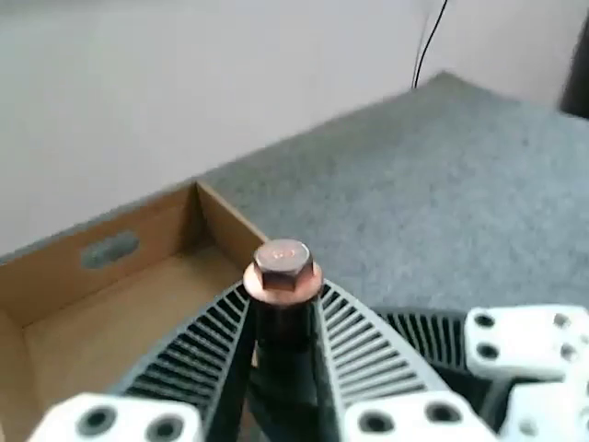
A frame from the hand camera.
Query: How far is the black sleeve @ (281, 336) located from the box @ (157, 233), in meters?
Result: 0.275 meters.
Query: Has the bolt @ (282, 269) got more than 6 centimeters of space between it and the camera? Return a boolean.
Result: True
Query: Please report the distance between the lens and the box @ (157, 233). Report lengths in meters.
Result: 0.364 meters.
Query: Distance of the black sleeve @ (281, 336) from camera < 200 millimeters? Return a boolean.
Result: True
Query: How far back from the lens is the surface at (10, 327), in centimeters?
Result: 31.7 centimeters.
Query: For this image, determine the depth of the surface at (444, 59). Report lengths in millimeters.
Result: 700 millimeters.
